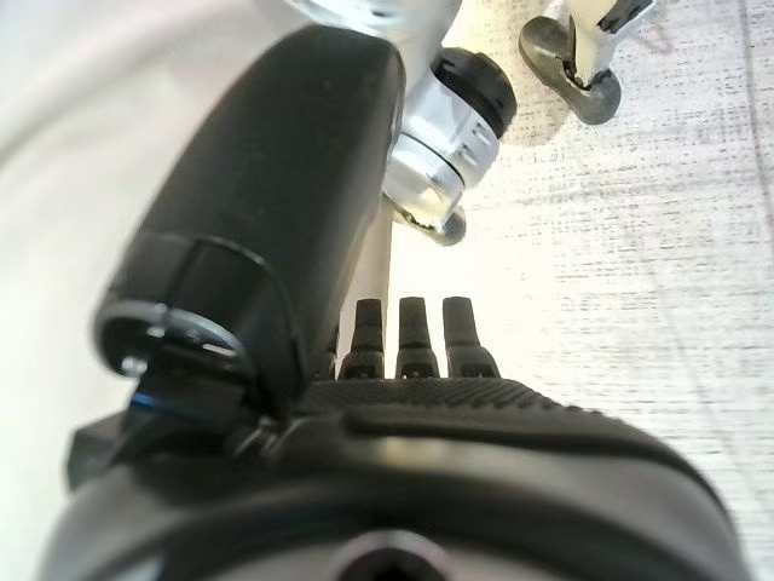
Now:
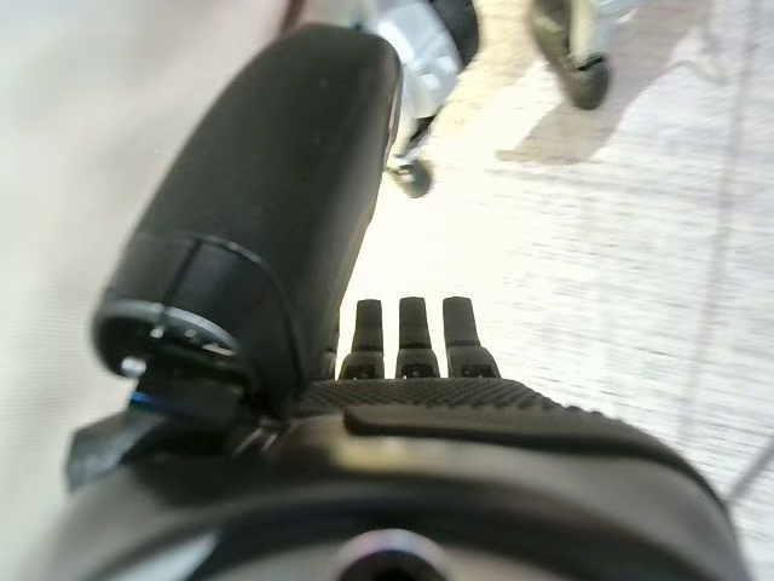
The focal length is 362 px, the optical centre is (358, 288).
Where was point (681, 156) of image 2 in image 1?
[714, 145]
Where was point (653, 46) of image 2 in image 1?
[654, 46]
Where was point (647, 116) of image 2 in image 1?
[667, 113]
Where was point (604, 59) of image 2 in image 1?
[610, 75]
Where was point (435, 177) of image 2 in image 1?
[465, 217]
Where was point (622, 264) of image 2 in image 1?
[683, 264]
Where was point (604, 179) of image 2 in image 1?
[640, 184]
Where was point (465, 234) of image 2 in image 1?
[509, 266]
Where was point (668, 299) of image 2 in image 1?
[742, 291]
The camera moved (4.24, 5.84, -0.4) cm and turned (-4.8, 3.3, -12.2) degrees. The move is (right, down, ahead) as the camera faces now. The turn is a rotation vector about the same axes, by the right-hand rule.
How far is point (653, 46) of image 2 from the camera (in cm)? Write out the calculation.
Same point in image 1: (654, 46)
Lens distortion: small
Corrected for the turn = (654, 46) rotated by (4.8, -3.3, 12.2) degrees = (682, 81)
Shift in y = 81 − 46 = 35 px
Pixels from centre = 81 − 288 = -207 px
Depth = (focal length × move down − pixels from centre × move ahead) / shift = (362 × 5.84 − (-207) × (-0.4)) / 35 = (2114.08 − 82.8) / 35 = 2031.28 / 35 = 58.0 cm
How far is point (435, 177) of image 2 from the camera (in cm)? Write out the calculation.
Same point in image 1: (465, 217)
Lens distortion: small
Corrected for the turn = (465, 217) rotated by (4.8, -3.3, 12.2) degrees = (460, 209)
Shift in y = 209 − 177 = 32 px
Pixels from centre = 209 − 288 = -79 px
Depth = (focal length × move down − pixels from centre × move ahead) / shift = (362 × 5.84 − (-79) × (-0.4)) / 32 = (2114.08 − 31.6) / 32 = 2082.48 / 32 = 65.1 cm
